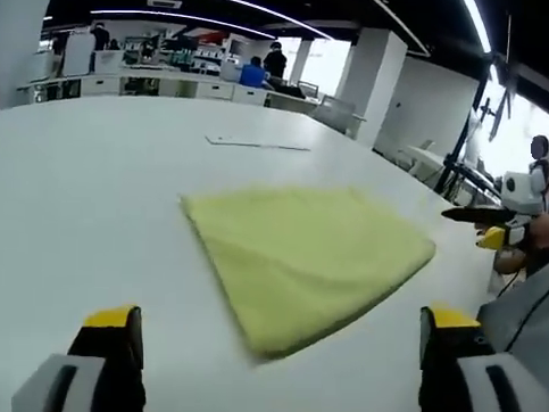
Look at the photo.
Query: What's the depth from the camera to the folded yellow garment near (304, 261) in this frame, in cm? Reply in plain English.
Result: From the viewpoint of this photo, the folded yellow garment near (304, 261) is 25.3 cm away.
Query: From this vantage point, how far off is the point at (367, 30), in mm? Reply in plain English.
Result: The z-distance from the camera to the point at (367, 30) is 3322 mm.
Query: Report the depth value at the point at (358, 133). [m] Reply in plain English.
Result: The depth of the point at (358, 133) is 3.881 m.
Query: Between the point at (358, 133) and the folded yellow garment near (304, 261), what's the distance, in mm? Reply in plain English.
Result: The estimated distance from the folded yellow garment near (304, 261) to the point at (358, 133) is 4118 mm.
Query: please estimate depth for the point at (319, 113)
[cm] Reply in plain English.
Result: Along the camera's viewing axis, the point at (319, 113) is 280.3 cm out.
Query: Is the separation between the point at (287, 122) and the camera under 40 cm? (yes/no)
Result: no
